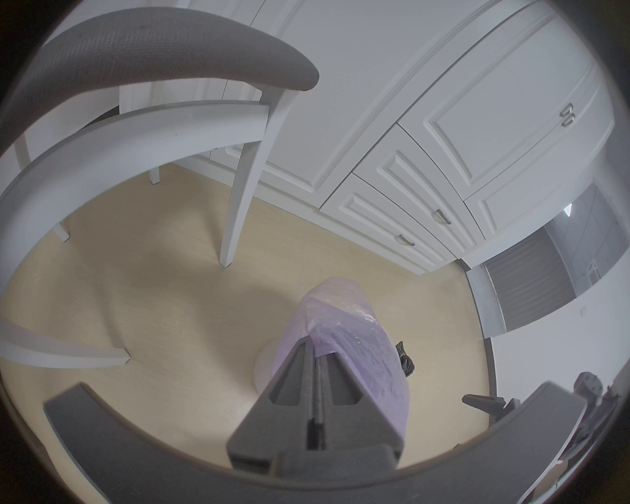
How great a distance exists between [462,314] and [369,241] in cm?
133.2

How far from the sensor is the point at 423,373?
23.62 inches

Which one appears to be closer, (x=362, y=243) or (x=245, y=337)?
(x=245, y=337)

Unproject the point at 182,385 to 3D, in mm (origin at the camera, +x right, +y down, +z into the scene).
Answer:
(-273, 274, 235)

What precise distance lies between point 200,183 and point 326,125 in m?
0.436

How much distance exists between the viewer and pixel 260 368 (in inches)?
13.05

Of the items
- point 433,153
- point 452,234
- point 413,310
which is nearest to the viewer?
point 433,153

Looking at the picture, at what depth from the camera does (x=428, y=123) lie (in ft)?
1.026

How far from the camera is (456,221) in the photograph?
1.850ft

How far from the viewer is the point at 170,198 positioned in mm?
402

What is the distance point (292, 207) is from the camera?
1.984 feet

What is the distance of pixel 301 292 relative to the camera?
50.2cm

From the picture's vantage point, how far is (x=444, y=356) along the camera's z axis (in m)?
0.752

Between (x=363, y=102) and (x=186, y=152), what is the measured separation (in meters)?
0.400

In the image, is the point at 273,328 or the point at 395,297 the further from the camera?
the point at 395,297

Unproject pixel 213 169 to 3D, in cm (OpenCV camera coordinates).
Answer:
(-33.5, -27.4, 47.9)

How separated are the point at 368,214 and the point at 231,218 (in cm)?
47.1

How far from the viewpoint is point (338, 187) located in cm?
51.3

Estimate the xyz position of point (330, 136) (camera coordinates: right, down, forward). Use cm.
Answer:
(4.0, -29.6, 38.2)

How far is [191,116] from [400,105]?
43.8 centimetres

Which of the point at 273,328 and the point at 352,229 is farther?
the point at 352,229

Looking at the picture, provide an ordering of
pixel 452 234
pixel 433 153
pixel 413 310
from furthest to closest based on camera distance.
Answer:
pixel 413 310 > pixel 452 234 > pixel 433 153

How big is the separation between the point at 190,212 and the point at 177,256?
14.6 centimetres
